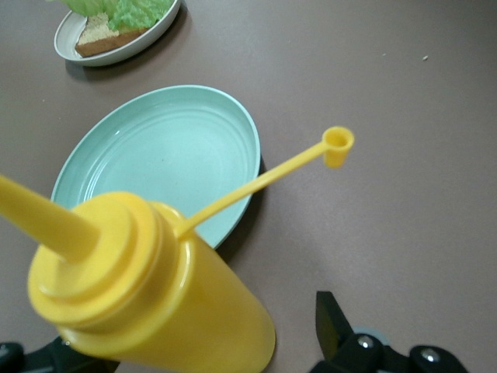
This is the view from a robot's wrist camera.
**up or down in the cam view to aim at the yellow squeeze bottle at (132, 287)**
up

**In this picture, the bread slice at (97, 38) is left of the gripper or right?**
left

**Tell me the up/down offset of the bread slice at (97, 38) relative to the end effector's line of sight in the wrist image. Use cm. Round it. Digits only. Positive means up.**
23

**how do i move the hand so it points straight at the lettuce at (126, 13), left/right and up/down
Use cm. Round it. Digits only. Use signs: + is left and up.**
[15, 26]

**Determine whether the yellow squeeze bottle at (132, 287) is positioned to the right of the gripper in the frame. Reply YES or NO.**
NO

